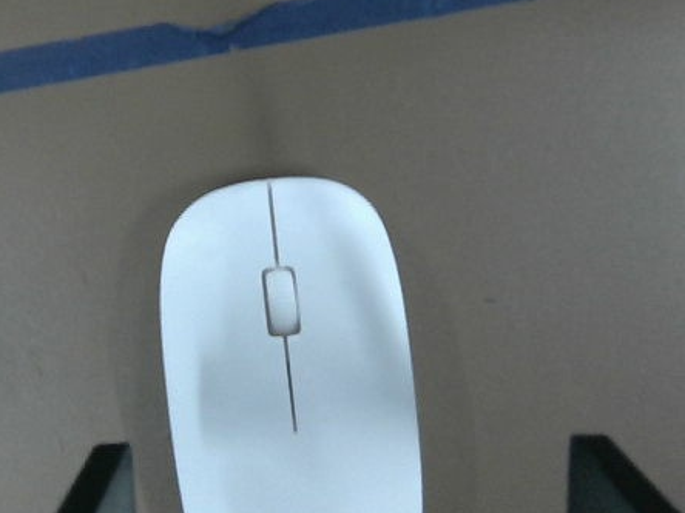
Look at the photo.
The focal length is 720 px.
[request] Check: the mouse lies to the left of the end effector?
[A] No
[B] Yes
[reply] [B]
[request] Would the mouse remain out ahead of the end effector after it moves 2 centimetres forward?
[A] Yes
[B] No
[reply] [B]
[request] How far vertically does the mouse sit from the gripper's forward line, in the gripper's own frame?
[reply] up: 1.7 centimetres
